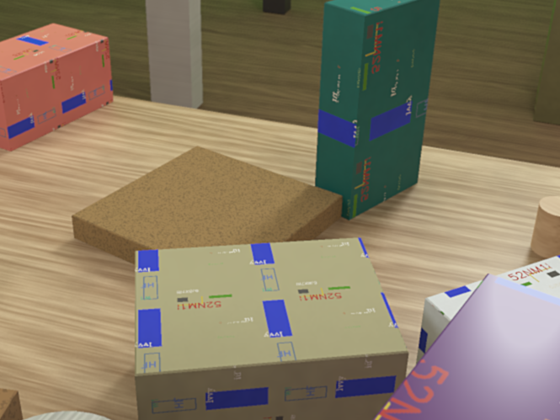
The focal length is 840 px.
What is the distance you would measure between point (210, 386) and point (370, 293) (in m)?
0.10

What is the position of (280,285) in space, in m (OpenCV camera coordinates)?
(0.000, 0.041, 0.456)

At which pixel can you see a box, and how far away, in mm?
(28,85), 750 mm

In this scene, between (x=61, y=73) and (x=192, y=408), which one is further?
(x=61, y=73)

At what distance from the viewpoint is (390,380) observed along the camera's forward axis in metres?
0.42

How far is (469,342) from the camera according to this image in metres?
0.28

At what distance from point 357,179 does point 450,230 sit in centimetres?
8.5

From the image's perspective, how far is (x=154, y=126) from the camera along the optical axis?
810mm

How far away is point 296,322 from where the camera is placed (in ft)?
1.41

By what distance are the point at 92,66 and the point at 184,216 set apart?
0.26m

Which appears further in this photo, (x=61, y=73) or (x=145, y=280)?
(x=61, y=73)

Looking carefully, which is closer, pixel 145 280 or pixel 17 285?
pixel 145 280

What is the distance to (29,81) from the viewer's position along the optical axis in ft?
2.46

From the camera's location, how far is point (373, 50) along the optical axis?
1.985 feet

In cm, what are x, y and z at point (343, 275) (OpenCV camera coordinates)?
(3.5, 3.6, 46.5)

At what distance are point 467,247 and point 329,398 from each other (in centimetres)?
25.8

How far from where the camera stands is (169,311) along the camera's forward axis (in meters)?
0.43

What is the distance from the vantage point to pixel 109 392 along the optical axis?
19.52 inches
